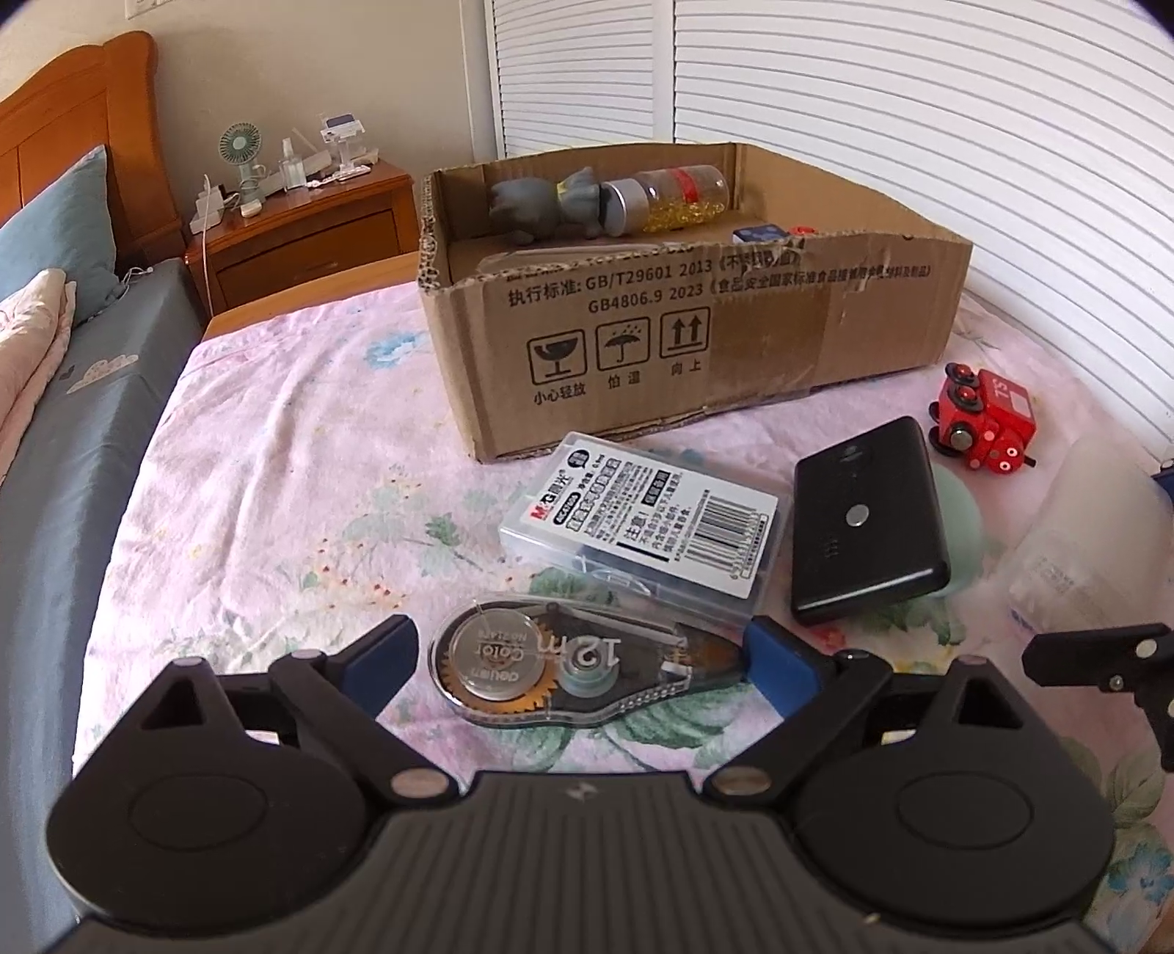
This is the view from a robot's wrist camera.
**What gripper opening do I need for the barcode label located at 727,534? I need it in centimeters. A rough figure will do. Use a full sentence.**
The estimated width of the barcode label located at 727,534 is 2 cm.

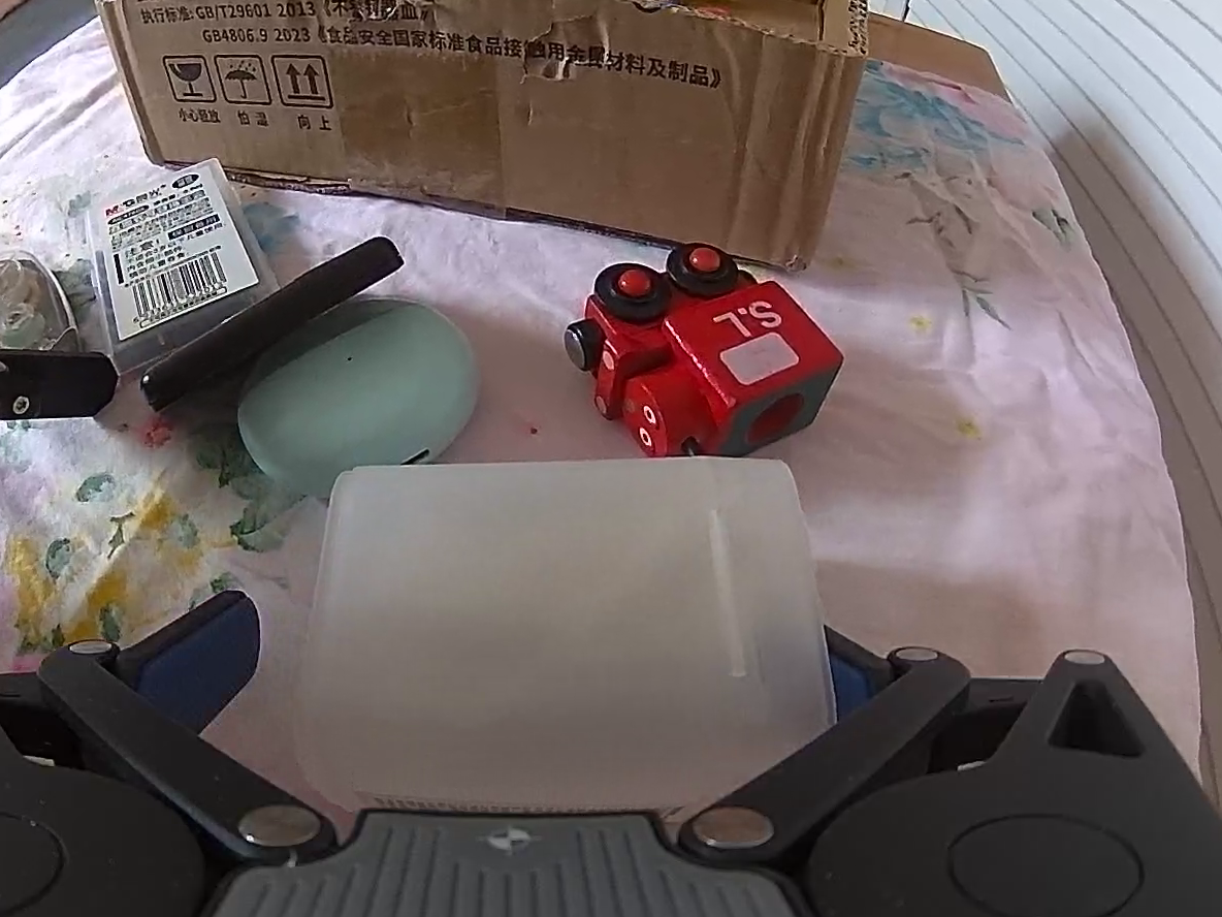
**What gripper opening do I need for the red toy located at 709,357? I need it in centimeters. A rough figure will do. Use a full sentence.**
The estimated width of the red toy located at 709,357 is 6 cm.

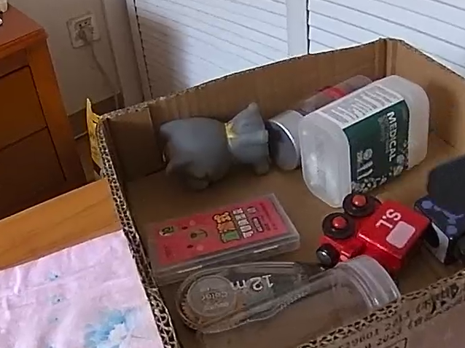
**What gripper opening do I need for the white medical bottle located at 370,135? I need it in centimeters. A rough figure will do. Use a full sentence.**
The estimated width of the white medical bottle located at 370,135 is 6 cm.

